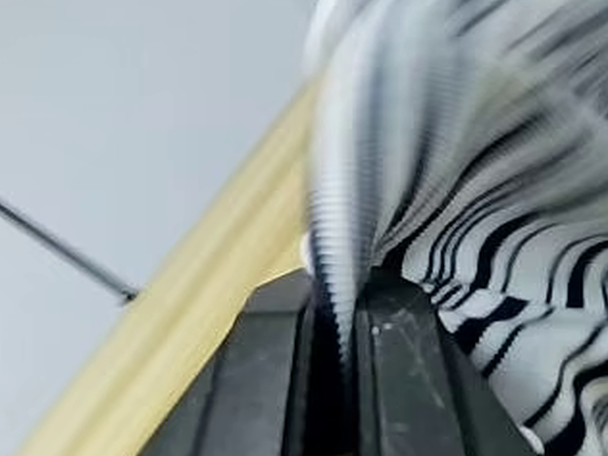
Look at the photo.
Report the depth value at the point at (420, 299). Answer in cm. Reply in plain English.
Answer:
Along the camera's viewing axis, the point at (420, 299) is 7.5 centimeters out.
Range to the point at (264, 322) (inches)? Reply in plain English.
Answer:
In this image, the depth of the point at (264, 322) is roughly 2.9 inches.
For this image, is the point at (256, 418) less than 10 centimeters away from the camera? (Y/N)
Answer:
Y
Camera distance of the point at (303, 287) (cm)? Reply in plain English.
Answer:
Looking through the camera, the point at (303, 287) is about 7.8 centimeters away.
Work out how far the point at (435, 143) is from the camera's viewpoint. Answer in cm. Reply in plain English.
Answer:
The point at (435, 143) is at a depth of 9.8 centimeters.
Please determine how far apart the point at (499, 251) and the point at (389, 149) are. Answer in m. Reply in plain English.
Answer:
The actual distance between the point at (499, 251) and the point at (389, 149) is close to 0.037 meters.
